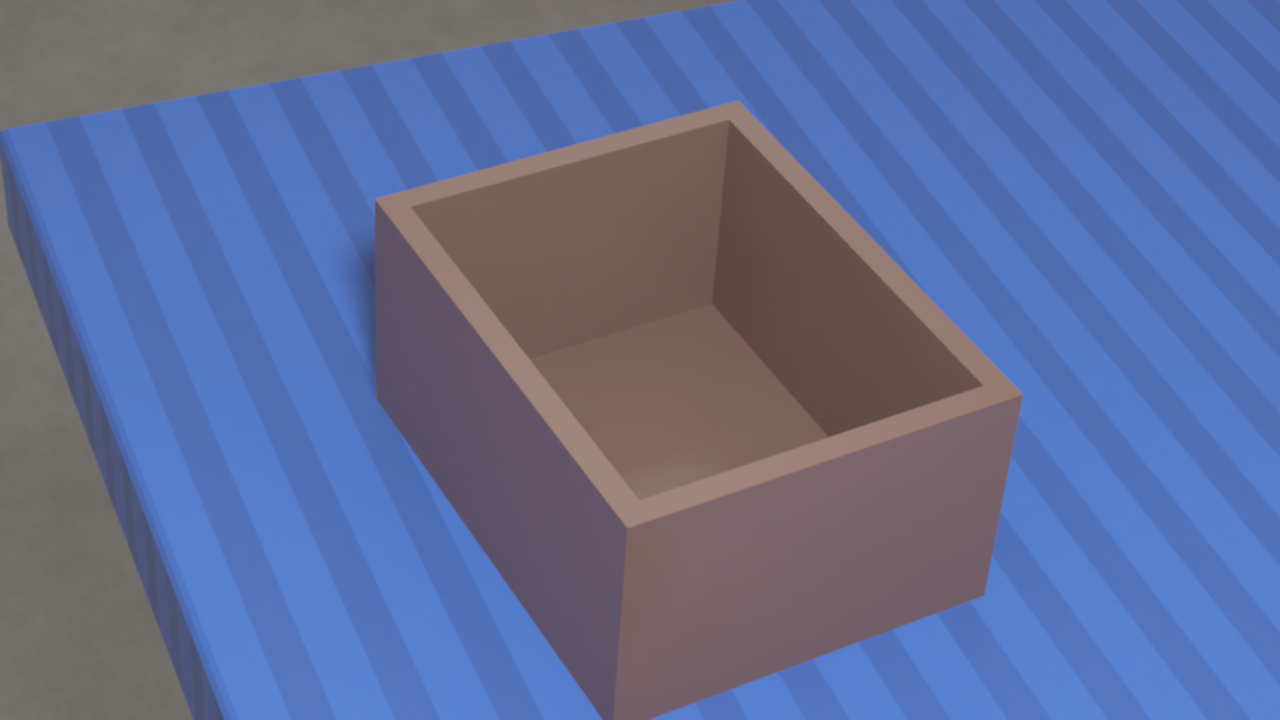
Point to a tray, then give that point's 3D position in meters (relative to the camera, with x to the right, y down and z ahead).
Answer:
(679, 383), at (0.008, 0.005, 0.549)

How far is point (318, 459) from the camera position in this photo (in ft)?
1.738

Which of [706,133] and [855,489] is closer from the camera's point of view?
[855,489]

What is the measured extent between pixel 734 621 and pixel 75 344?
0.164 m

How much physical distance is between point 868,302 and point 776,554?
61 millimetres

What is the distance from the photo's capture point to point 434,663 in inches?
19.29

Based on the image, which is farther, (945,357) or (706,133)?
(706,133)

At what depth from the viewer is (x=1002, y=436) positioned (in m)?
0.484

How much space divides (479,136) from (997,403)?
179 millimetres

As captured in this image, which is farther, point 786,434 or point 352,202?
point 352,202

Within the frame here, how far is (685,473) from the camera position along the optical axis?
1.733ft

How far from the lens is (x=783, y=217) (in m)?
0.530

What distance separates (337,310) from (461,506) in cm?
6.8

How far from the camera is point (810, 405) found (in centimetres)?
54.2

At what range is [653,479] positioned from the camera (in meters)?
0.526

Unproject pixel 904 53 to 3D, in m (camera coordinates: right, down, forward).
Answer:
(0.063, -0.073, 0.651)

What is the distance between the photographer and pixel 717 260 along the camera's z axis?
0.561 metres

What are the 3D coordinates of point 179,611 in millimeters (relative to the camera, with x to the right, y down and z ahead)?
(-85, 46, 503)
